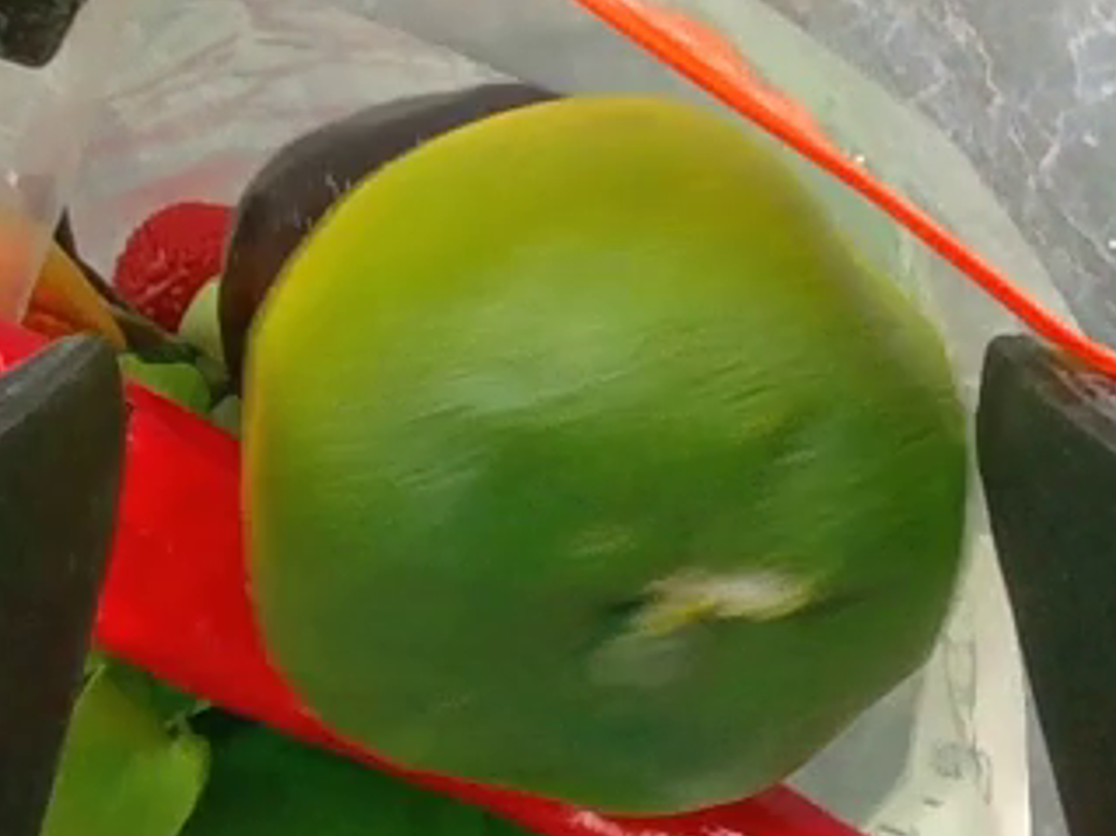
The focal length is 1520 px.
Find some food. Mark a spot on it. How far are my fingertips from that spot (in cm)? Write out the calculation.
Where the fingertips would meet: pixel (550, 364), depth ~ 15.0 cm
Food: pixel (610, 407), depth ~ 13.0 cm
Forward = object depth - fingertip depth = 13.0 - 15.0 = -2.0 cm
Right of the fingertips ~ 0.5 cm
Down from the fingertips ~ 0.2 cm
Straight-line distance = sqrt(forward**2 + right**2 + down**2) = sqrt((-2.0)**2 + 0.5**2 + 0.2**2) = 2.1 cm
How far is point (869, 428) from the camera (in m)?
0.14
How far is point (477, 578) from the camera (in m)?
0.13
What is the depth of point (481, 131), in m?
0.15
